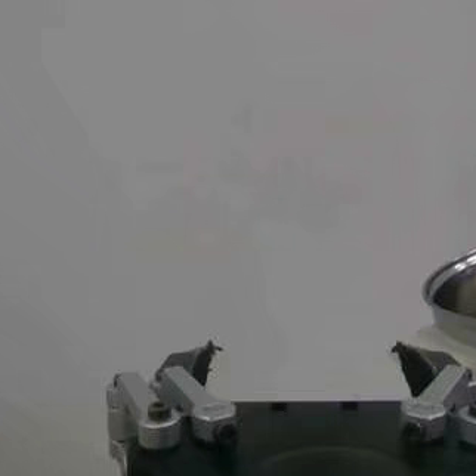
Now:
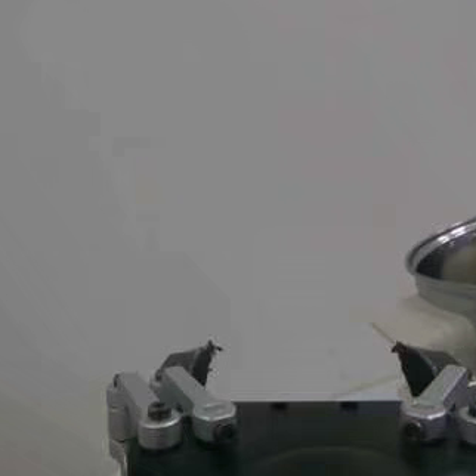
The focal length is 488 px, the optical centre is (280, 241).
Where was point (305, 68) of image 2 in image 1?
[322, 91]
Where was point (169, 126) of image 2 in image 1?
[188, 147]
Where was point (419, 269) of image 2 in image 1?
[436, 299]
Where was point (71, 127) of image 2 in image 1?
[93, 149]
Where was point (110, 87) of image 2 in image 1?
[131, 110]
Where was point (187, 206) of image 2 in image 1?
[204, 226]
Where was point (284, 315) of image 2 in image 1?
[299, 334]
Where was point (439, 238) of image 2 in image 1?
[455, 266]
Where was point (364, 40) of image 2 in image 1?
[381, 64]
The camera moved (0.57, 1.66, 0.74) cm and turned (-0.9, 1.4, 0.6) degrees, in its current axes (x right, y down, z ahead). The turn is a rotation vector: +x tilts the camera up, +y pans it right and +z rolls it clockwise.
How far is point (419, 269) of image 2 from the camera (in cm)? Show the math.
Match in image 1: (436, 299)
Lens distortion: small
Without the rotation = (436, 299) rotated by (0.9, -1.4, -0.6) degrees = (423, 289)
Parallax in y = 289 - 269 = 20 px
Pixels from centre = 289 - 241 = 48 px
Depth = (focal length * move down - pixels from centre * move ahead) / parallax = (488 * 1.66 - 48 * 0.74) / 20 = (810.08 - 35.52) / 20 = 774.56 / 20 = 38.7 cm
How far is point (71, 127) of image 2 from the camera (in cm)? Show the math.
Match in image 1: (93, 149)
Lens distortion: small
Without the rotation = (93, 149) rotated by (0.9, -1.4, -0.6) degrees = (78, 142)
Parallax in y = 142 - 127 = 15 px
Pixels from centre = 142 - 241 = -99 px
Depth = (focal length * move down - pixels from centre * move ahead) / parallax = (488 * 1.66 - (-99) * 0.74) / 15 = (810.08 - (-73.26)) / 15 = 883.34 / 15 = 58.9 cm
